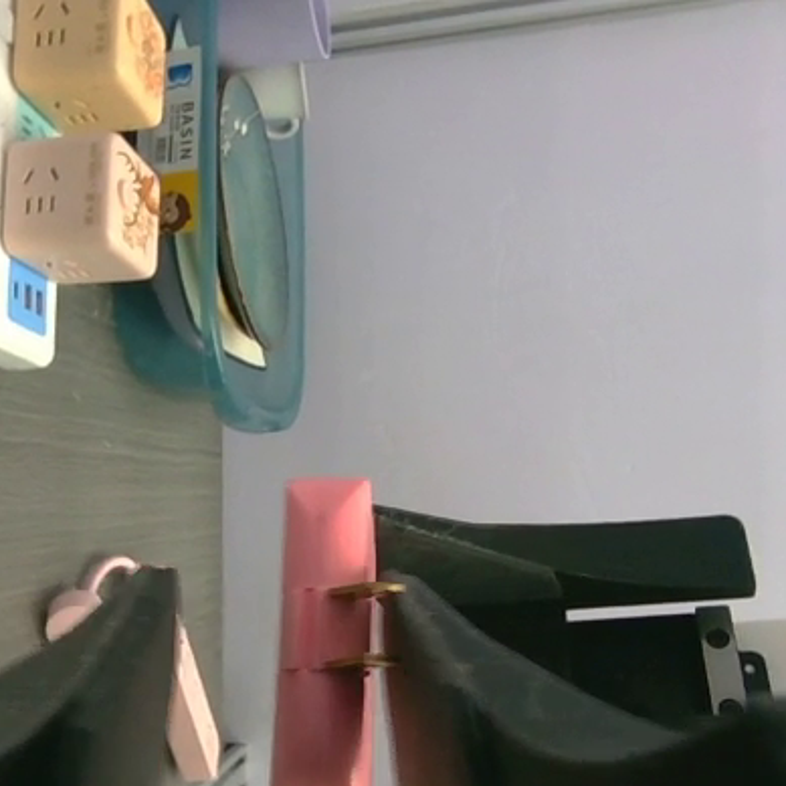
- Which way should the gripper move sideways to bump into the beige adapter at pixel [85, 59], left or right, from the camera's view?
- Left.
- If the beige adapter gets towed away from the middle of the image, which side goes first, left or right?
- Left.
